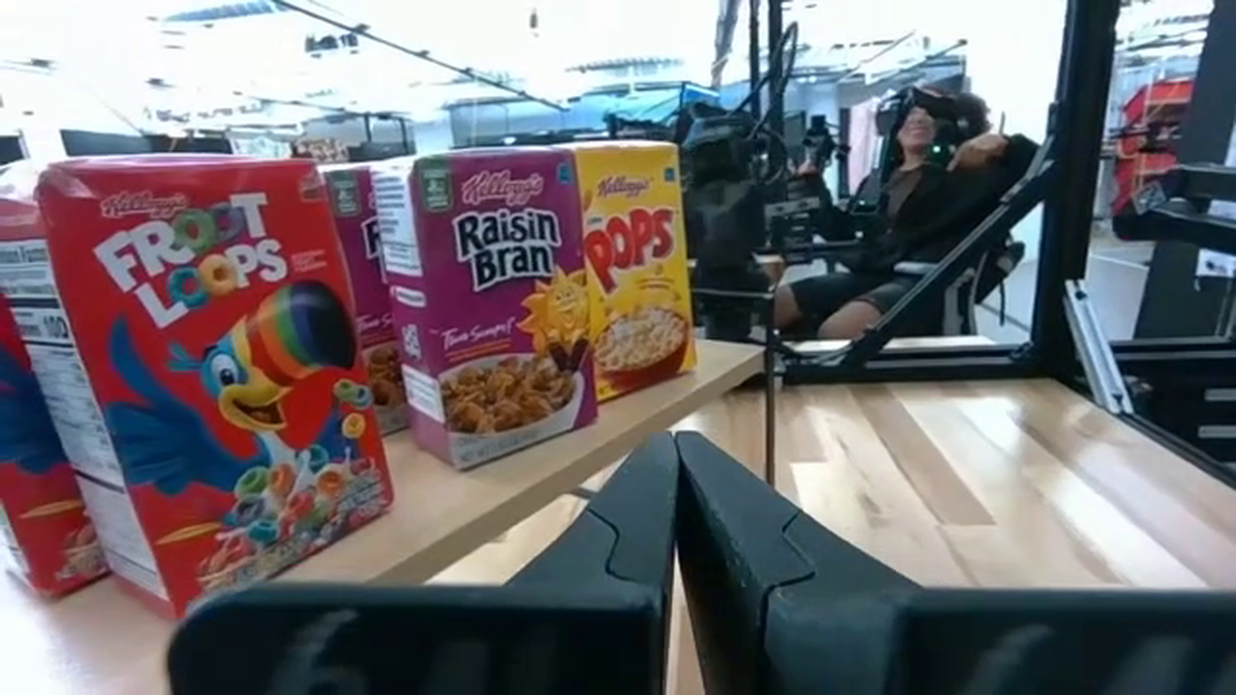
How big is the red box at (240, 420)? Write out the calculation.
Actual size ≈ 12.1 cm
Edges: (169, 158), (281, 569)
Size in the image = √((281 − 169)² + (569 − 158)²) = 426 px
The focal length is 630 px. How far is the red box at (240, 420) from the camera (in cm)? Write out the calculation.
Distance from the camera = focal length × actual size ÷ size in the image = 630 × 12.1 ÷ 426 = 17.9 cm
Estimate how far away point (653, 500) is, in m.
0.077
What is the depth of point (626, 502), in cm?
7.6
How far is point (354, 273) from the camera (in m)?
0.271
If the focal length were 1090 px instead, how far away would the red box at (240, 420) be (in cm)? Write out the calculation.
Distance from the camera = focal length × actual size ÷ size in the image = 1090 × 12.1 ÷ 426 = 31.0 cm
